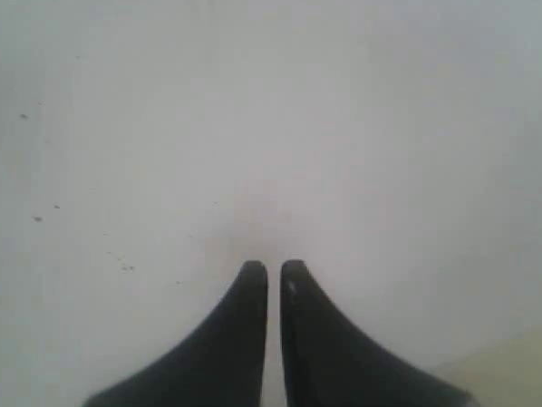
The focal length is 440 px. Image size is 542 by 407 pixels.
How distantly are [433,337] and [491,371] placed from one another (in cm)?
13.1

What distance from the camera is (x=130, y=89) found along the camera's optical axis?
0.56 metres

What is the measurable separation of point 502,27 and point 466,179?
0.796ft

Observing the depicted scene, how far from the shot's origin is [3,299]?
592mm

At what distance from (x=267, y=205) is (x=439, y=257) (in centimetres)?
34.1

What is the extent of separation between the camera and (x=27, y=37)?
1.706 feet

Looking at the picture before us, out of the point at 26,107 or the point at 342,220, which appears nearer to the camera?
the point at 26,107

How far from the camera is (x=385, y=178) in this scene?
713 mm

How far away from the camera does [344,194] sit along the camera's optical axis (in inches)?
27.66

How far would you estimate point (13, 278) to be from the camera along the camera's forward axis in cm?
58.9

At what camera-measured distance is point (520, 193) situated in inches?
31.43

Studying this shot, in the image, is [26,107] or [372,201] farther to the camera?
[372,201]

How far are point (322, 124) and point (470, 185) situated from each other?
30.4 cm

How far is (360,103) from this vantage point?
2.118ft

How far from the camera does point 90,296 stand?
62.6cm

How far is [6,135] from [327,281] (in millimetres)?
498

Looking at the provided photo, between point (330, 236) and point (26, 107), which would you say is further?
point (330, 236)

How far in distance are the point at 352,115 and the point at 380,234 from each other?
0.21 m

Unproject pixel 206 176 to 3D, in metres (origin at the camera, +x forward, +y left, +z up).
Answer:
(0.624, 0.091, 0.038)

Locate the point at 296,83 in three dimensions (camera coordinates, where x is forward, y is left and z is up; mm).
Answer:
(608, -36, 165)

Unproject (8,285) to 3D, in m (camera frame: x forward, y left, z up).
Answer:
(0.590, 0.339, -0.106)
